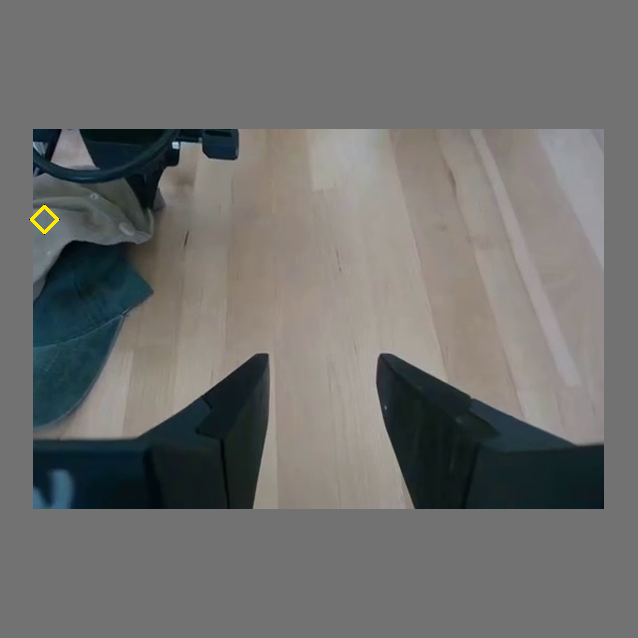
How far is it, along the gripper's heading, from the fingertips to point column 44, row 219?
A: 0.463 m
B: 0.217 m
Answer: B
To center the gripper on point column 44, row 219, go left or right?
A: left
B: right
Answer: A
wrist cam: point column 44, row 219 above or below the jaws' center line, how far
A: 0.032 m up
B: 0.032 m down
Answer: A
